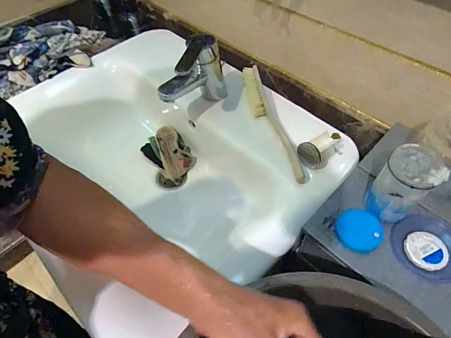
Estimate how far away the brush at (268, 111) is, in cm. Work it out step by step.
Edge pixels: (244, 68), (300, 184)
Real size parallel to the image plane ≈ 20.4 cm
Size in pixels = √((300 − 244)² + (184 − 68)²) = 129 px
Focal length ≈ 310 px
Depth = focal length × real size ÷ size in pixels = 310 × 20.4 ÷ 129 = 49.0 cm
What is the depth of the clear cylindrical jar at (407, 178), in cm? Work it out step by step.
Edge pixels: (366, 210), (434, 152)
Real size parallel to the image plane ≈ 9.4 cm
Size in pixels = √((434 − 366)² + (210 − 152)²) = 89 px
Depth = focal length × real size ÷ size in pixels = 310 × 9.4 ÷ 89 = 32.7 cm
